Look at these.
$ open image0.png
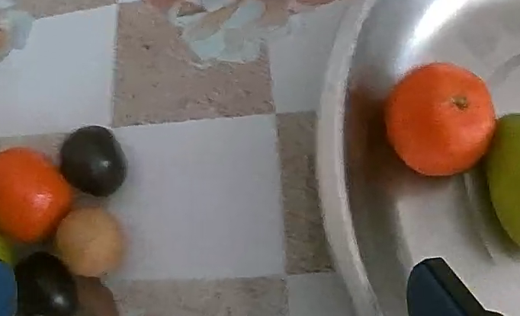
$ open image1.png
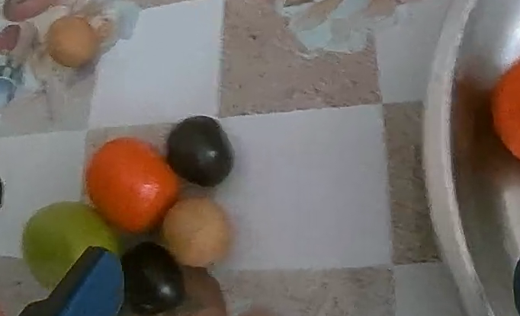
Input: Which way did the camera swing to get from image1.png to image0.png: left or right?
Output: right
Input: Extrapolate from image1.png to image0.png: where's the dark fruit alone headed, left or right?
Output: left
